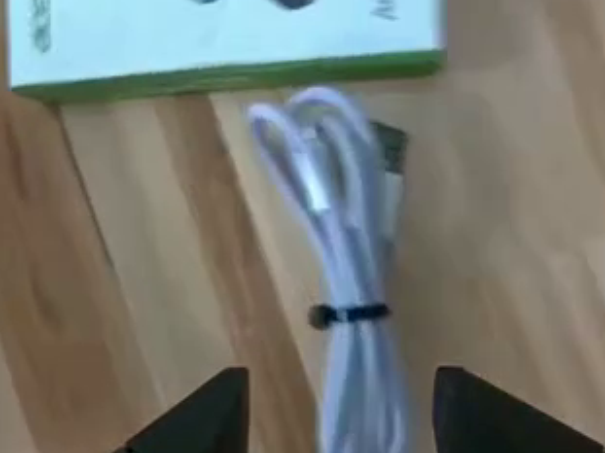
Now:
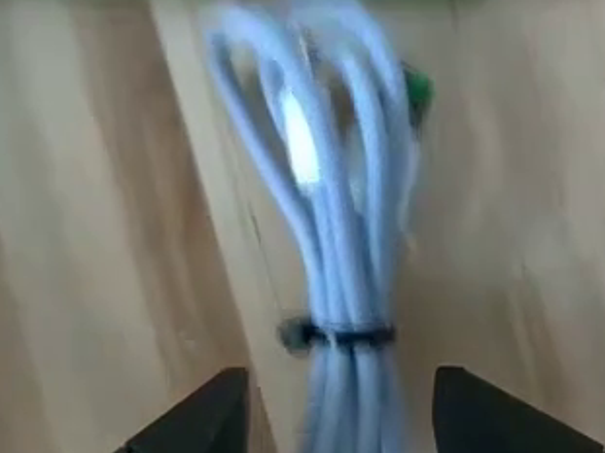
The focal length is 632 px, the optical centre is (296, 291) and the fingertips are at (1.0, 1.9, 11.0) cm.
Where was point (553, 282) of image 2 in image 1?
[513, 272]
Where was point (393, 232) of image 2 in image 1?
[379, 236]
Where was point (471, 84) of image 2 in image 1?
[438, 134]
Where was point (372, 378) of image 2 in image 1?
[372, 342]
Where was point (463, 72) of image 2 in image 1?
[431, 127]
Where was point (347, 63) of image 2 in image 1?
[333, 126]
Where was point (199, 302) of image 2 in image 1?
[255, 301]
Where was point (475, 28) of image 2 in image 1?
[438, 96]
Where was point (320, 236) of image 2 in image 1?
[330, 244]
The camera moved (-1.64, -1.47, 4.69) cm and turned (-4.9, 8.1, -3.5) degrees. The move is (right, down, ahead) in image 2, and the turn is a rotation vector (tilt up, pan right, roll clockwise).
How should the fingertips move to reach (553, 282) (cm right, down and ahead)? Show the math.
Same point in image 1: (513, 272)
Lens distortion: small
Corrected for the turn = (513, 272) rotated by (4.9, -8.1, 3.5) degrees = (420, 230)
Shift in x = 420 - 553 = -133 px
Pixels from centre = 420 - 296 = 124 px
Depth = (focal length * move right - pixels from centre * move ahead) / shift = (632 * (-1.64) - 124 * 4.69) / (-133) = (-1036.48 - 581.56) / (-133) = -1618.04 / (-133) = 12.2 cm
Right of the camera = (x - centre x) * depth / focal length = (553 - 296) * 12.2 / 632 = 5.0 cm
Down from the camera = (y - centre y) * depth / focal length = (282 - 291) * 12.2 / 632 = -0.2 cm
Offset = (right, down, depth) - fingertips = (5.0, -0.2, 12.2) - (1.0, 1.9, 11.0) = (4.0, -2.1, 1.2) cm
Between the fingers? no
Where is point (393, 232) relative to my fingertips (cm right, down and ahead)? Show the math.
Same point in image 1: (379, 236)
Lens distortion: small
Corrected for the turn = (379, 236) rotated by (4.9, -8.1, 3.5) degrees = (294, 184)
Shift in x = 294 - 393 = -99 px
Pixels from centre = 294 - 296 = -2 px
Depth = (focal length * move right - pixels from centre * move ahead) / shift = (632 * (-1.64) - (-2) * 4.69) / (-99) = (-1036.48 - (-9.38)) / (-99) = -1027.1 / (-99) = 10.4 cm
Right of the camera = (x - centre x) * depth / focal length = (393 - 296) * 10.4 / 632 = 1.6 cm
Down from the camera = (y - centre y) * depth / focal length = (232 - 291) * 10.4 / 632 = -1.0 cm
Offset = (right, down, depth) - fingertips = (1.6, -1.0, 10.4) - (1.0, 1.9, 11.0) = (0.6, -2.9, -0.6) cm
Between the fingers? no
